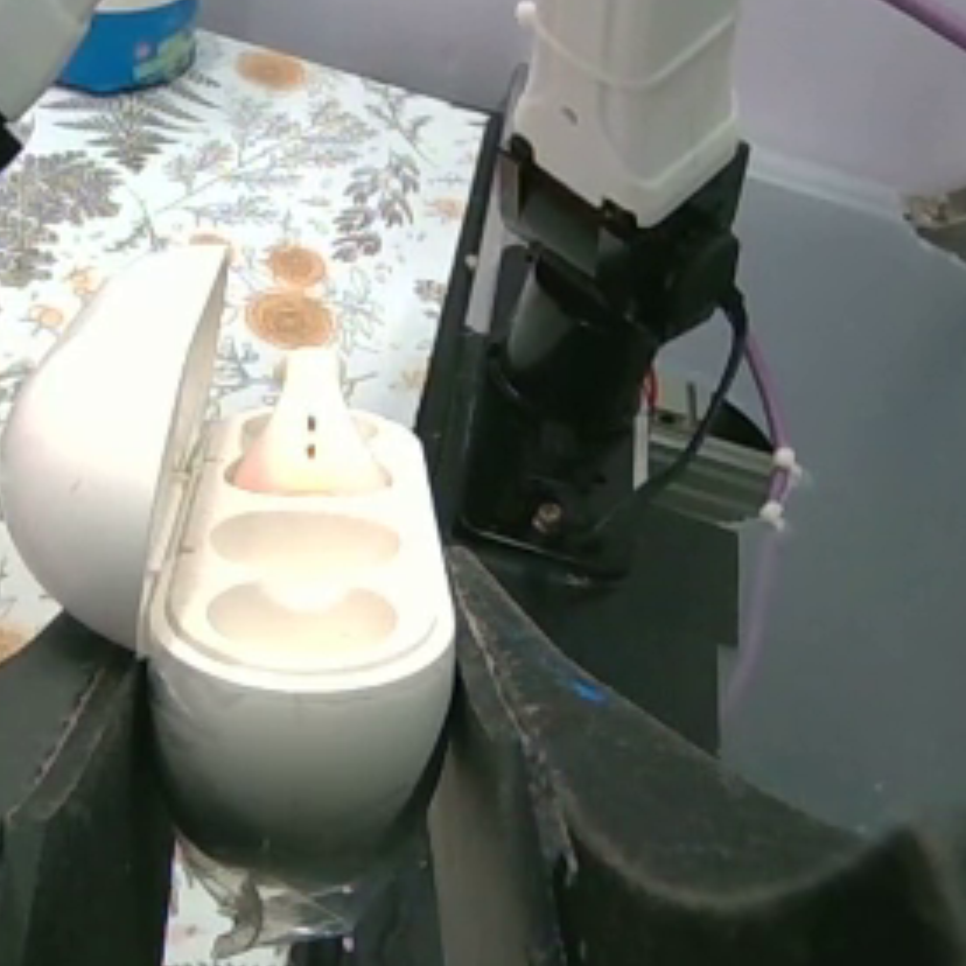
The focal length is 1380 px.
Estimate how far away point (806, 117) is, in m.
0.80
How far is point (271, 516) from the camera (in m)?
0.11
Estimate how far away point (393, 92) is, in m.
0.77
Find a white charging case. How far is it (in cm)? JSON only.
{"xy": [285, 621], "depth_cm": 10.3}
